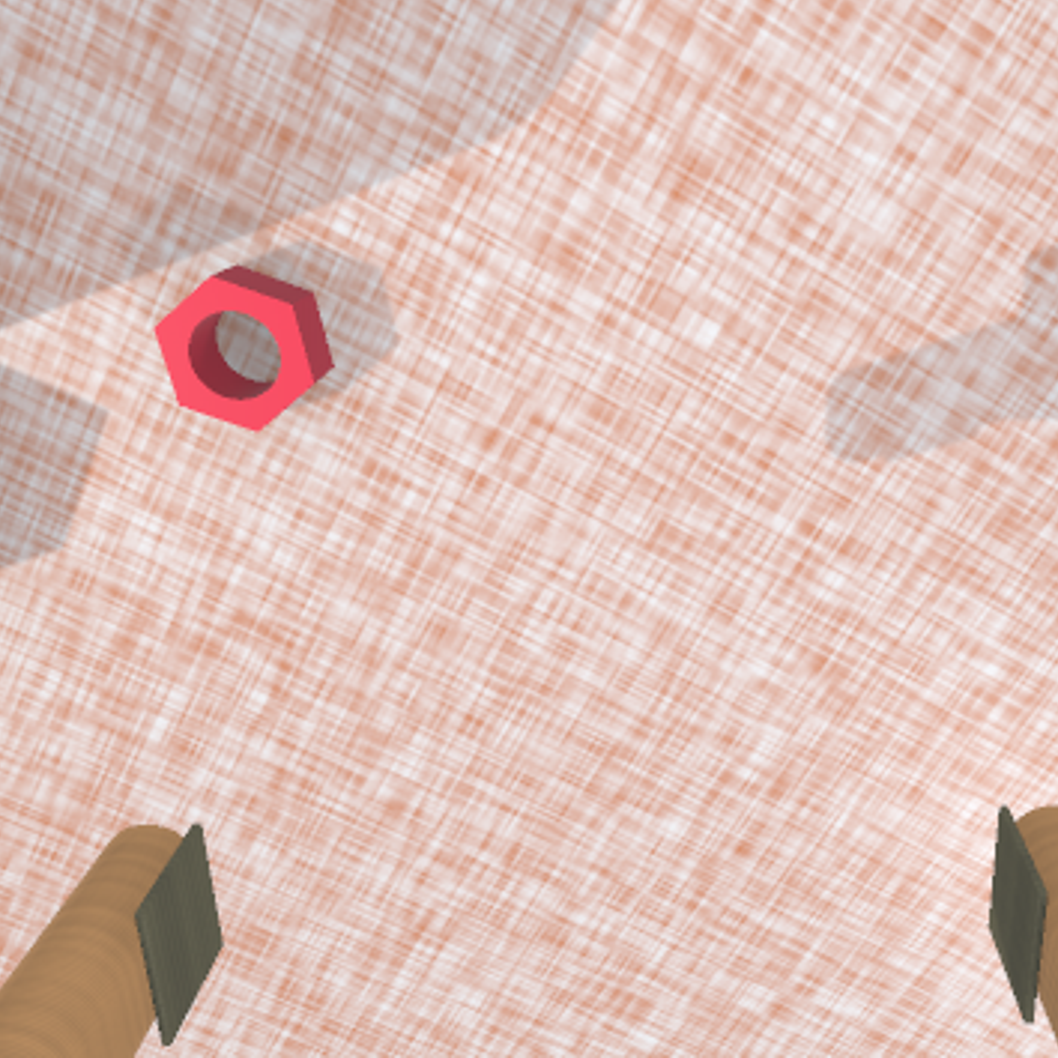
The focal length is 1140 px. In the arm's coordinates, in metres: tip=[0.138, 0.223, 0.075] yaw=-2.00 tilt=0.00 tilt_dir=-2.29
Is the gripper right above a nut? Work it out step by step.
Nut: pixel (207, 363)
Going straight down, the gripper lands at: (631, 561)
Error right in the image ≈ -0.078 m
Error up in the image ≈ 0.045 m
Image right, in the arm's axes = (cos(yaw), sin(yaw)) = (cos(-2.00), sin(-2.00)) = (-0.416, -0.909)
Image up, in the arm's axes = (-sin(yaw), cos(yaw)) = (0.909, -0.416)
Move = error right × image right + error up × image up = -0.078 × (-0.416, -0.909) + 0.045 × (0.909, -0.416) = (0.073, 0.052) m
Target = tip + move = (0.138, 0.223) + (0.073, 0.052) = (0.211, 0.275) m
Length of the move = √(0.073² + 0.052²) = 0.090 m
Lined up (within 0.02 m)? 0.090 ≥ 0.02, so no
